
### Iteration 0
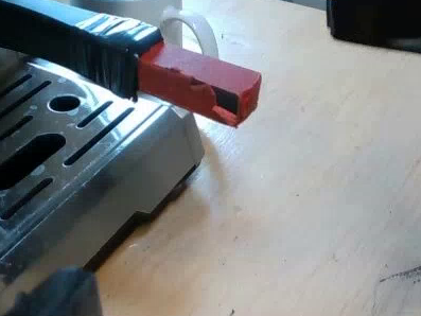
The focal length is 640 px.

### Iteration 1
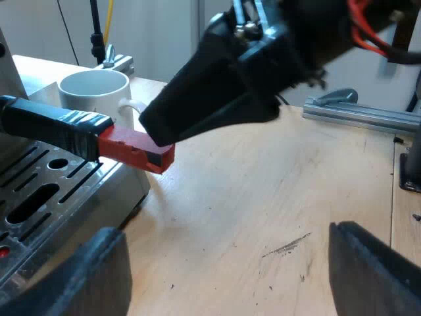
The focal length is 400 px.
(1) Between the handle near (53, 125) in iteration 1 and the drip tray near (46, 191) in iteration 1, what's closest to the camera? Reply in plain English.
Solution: The handle is closer.
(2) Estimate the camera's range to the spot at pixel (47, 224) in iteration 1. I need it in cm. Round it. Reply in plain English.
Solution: The depth is 33 cm.
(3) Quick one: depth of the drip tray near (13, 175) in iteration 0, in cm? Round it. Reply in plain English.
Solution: Depth: 36 cm.
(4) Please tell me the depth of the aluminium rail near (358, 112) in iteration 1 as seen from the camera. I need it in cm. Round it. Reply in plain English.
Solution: About 59 cm.
